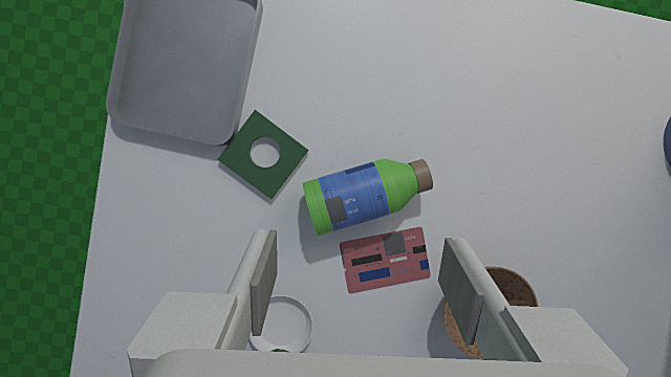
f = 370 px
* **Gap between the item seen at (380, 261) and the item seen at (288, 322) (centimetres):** 4.3
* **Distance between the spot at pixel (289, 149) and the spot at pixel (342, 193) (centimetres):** 7.4
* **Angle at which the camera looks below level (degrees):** 85
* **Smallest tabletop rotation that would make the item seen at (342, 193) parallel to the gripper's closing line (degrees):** 19
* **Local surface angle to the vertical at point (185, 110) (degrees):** 90
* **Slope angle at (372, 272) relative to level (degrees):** 0
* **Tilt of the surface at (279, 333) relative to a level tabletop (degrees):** 0
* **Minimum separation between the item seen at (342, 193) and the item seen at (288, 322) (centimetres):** 6.8
